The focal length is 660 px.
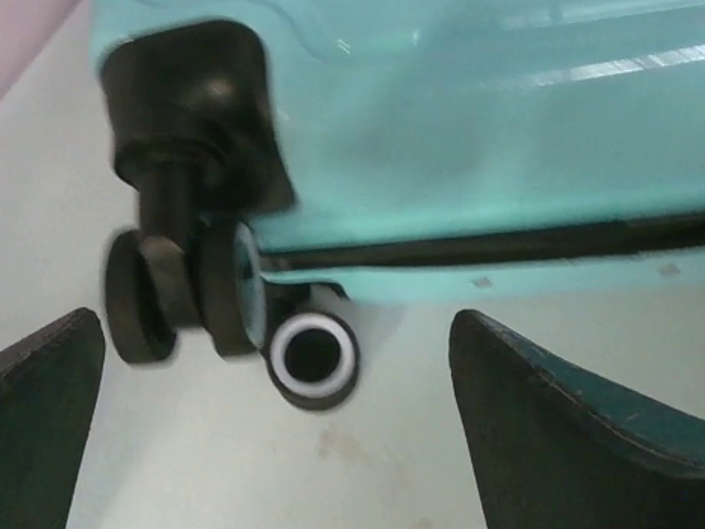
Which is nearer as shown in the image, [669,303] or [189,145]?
[189,145]

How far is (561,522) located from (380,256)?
21.1 centimetres

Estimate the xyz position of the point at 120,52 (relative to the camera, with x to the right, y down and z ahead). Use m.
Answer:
(-0.085, -0.078, 0.229)

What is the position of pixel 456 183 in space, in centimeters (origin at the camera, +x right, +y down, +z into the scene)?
(3.9, -3.1, 25.5)

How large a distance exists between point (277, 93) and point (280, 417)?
9.79 inches

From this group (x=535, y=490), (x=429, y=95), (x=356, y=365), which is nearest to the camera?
(x=535, y=490)

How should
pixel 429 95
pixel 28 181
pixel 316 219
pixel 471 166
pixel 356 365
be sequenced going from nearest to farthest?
pixel 429 95, pixel 471 166, pixel 316 219, pixel 356 365, pixel 28 181

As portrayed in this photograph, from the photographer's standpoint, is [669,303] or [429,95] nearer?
[429,95]

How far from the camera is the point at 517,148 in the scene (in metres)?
0.236

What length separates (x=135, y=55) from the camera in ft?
0.743

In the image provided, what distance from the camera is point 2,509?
0.093 metres

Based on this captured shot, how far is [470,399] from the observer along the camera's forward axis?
5.47 inches

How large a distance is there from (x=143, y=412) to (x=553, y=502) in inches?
14.47

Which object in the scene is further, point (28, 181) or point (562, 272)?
point (28, 181)

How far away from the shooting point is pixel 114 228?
0.467m

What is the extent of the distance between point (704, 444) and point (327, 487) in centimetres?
33.8

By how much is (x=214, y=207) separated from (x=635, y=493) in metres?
0.193

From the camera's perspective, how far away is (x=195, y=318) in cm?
22.7

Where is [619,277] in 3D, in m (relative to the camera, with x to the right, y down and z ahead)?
(0.152, 0.007, 0.395)

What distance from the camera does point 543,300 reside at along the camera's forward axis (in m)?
0.416

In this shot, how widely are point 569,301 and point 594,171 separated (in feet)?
0.570

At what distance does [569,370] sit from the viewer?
0.360ft

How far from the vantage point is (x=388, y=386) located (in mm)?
409
